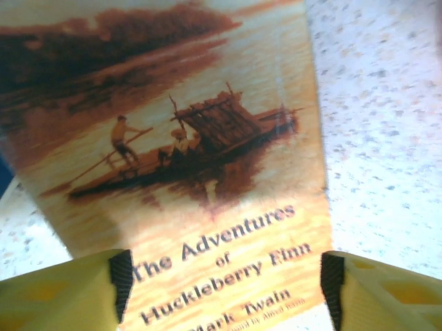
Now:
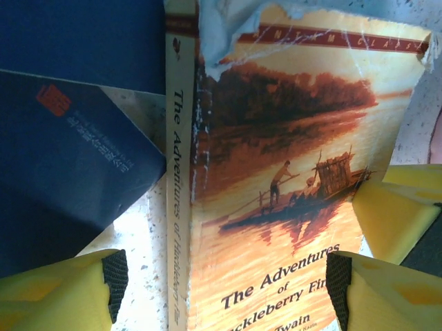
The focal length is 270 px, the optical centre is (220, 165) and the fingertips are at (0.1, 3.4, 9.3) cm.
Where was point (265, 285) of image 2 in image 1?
[189, 256]
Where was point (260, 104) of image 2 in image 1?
[28, 64]
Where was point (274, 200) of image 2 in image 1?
[132, 161]
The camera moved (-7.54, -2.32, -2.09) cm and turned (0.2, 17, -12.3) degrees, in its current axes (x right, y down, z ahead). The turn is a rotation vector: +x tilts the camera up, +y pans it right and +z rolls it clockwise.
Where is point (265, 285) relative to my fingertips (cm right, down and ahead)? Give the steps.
In image 1: (189, 256)
Lens distortion: small
Corrected for the turn = (189, 256) rotated by (-0.2, -17, 12.3) degrees = (81, 247)
Shift in x = 81 - 265 = -184 px
Pixels from centre = 81 - 220 = -139 px
Depth = (focal length * move right - pixels from centre * move ahead) / shift = (270 * (-7.54) - (-139) * (-2.09)) / (-184) = (-2035.8 - 290.51) / (-184) = -2326.31 / (-184) = 12.6 cm
Right of the camera = (x - centre x) * depth / focal length = (265 - 220) * 12.6 / 270 = 2.1 cm
Down from the camera = (y - centre y) * depth / focal length = (285 - 165) * 12.6 / 270 = 5.6 cm
Offset = (right, down, depth) - fingertips = (2.1, 5.6, 12.6) - (0.1, 3.4, 9.3) = (2.0, 2.2, 3.3) cm
Between the fingers? no
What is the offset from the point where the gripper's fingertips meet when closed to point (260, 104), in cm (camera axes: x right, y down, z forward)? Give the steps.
In image 1: (28, 64)
Lens distortion: small
Corrected for the turn = (28, 64) rotated by (-0.2, -17, 12.3) degrees = (-90, -27)
Shift in x = -90 - 260 = -350 px
Pixels from centre = -90 - 220 = -310 px
Depth = (focal length * move right - pixels from centre * move ahead) / shift = (270 * (-7.54) - (-310) * (-2.09)) / (-350) = (-2035.8 - 647.9) / (-350) = -2683.7 / (-350) = 7.7 cm
Right of the camera = (x - centre x) * depth / focal length = (260 - 220) * 7.7 / 270 = 1.1 cm
Down from the camera = (y - centre y) * depth / focal length = (104 - 165) * 7.7 / 270 = -1.7 cm
Offset = (right, down, depth) - fingertips = (1.1, -1.7, 7.7) - (0.1, 3.4, 9.3) = (1.0, -5.1, -1.6) cm
Between the fingers? no
